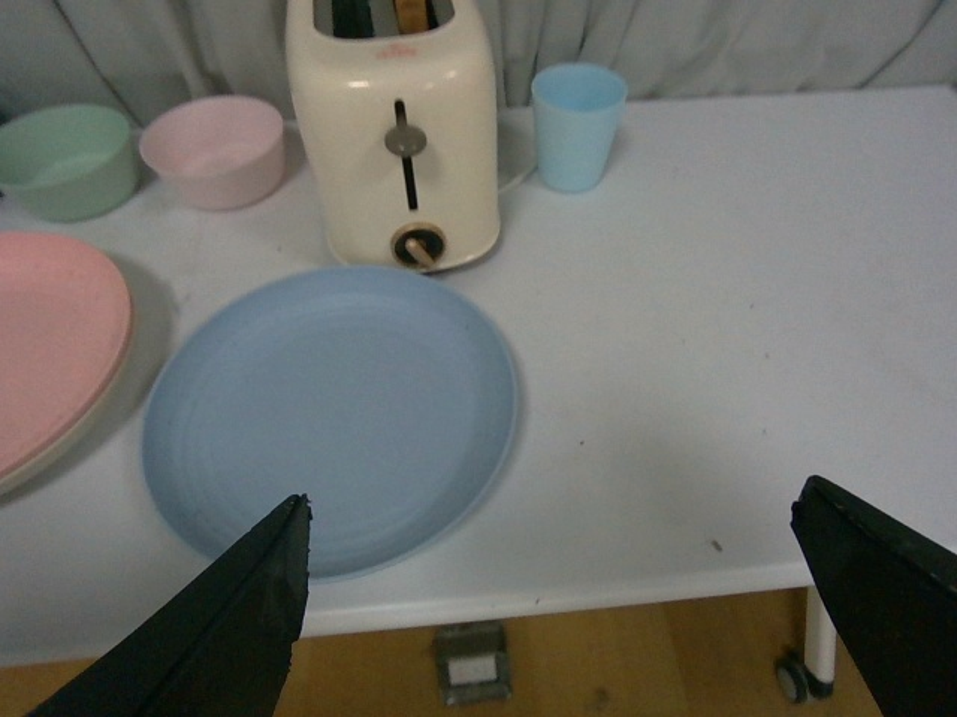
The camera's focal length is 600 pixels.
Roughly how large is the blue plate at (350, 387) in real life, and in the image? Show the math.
Physical size ≈ 22.5 cm
Edges: (149, 488), (510, 359)
Apparent size = sqrt((510 - 149)^2 + (488 - 359)^2) = 383 px
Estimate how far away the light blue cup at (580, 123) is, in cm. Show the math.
Physical size ≈ 10.4 cm
Edges: (580, 63), (580, 190)
Apparent size = 190 - 63 = 127 px
Depth = focal length * physical size / apparent size = 600 * 10.4 / 127 = 49.1 cm
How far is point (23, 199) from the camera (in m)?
0.47
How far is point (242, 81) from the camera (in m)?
0.54
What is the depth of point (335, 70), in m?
0.34
